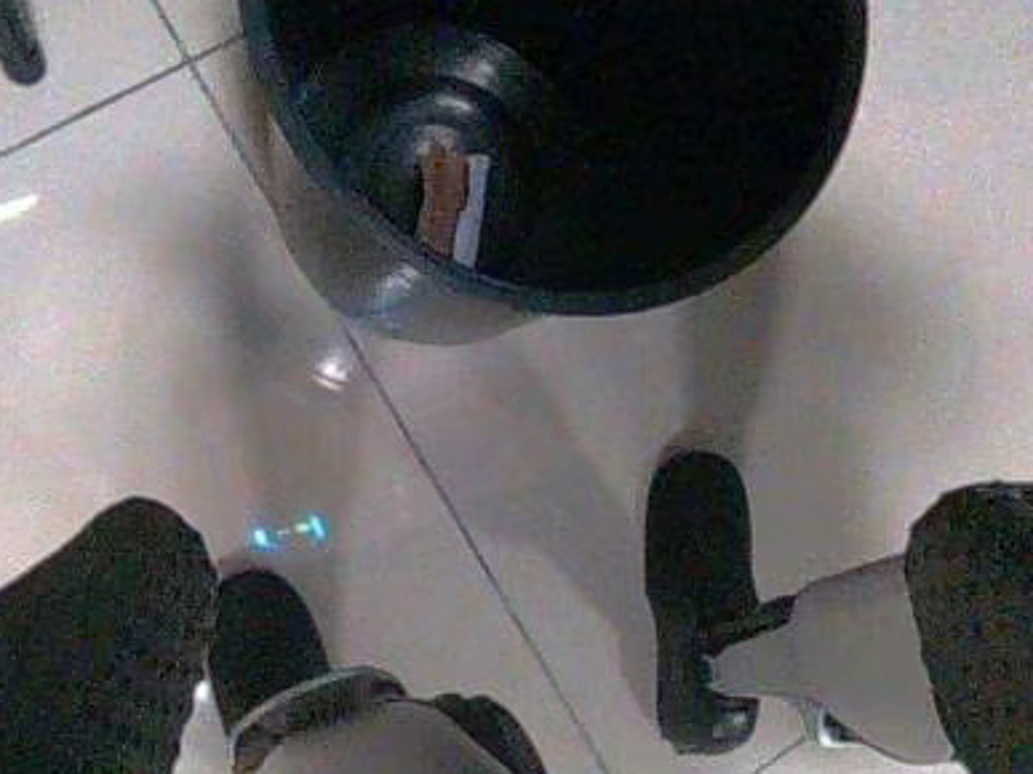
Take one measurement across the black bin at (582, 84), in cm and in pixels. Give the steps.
True size ≈ 23.7 cm
Opposite edges: (262, 84), (858, 84)
Apparent size = 858 - 262 = 596 px
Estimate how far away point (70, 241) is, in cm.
60.3
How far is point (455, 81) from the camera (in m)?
0.647
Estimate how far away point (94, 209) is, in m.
0.605
